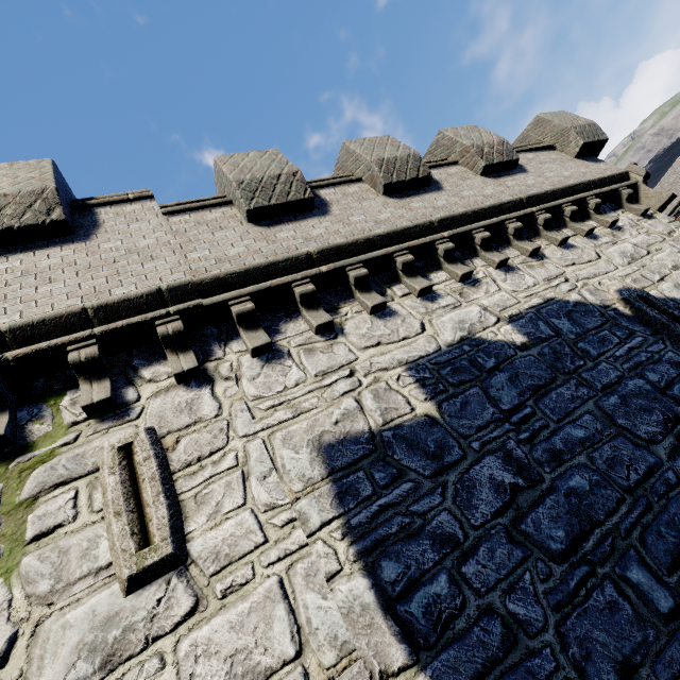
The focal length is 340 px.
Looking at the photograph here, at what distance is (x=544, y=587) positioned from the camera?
3281 millimetres

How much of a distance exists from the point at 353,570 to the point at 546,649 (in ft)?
5.84

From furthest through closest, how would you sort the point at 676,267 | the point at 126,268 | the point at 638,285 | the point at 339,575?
the point at 676,267
the point at 638,285
the point at 126,268
the point at 339,575

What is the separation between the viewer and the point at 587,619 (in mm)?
3139

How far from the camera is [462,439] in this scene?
4238mm

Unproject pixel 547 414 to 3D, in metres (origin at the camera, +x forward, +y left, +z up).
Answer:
(4.58, -2.80, -1.01)

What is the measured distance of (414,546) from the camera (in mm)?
3414

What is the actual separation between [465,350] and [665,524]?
292cm

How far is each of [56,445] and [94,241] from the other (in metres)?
3.27

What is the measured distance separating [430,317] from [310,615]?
168 inches

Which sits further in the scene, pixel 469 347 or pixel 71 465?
pixel 469 347

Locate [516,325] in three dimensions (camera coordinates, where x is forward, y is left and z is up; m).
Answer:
(5.71, -2.97, 0.24)

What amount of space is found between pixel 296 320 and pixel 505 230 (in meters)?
5.13

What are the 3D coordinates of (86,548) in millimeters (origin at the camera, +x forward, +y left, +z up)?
(3148, 2347, -1933)

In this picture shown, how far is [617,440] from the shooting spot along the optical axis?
4414 mm

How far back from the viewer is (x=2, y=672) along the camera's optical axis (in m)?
2.59

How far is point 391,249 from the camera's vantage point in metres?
6.12

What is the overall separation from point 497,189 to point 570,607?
793cm

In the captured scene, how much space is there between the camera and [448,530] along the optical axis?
11.6ft

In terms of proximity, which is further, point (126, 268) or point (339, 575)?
point (126, 268)

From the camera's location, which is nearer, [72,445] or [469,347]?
[72,445]

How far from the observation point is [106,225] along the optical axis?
5691 millimetres

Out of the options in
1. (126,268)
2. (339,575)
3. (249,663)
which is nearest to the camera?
(249,663)
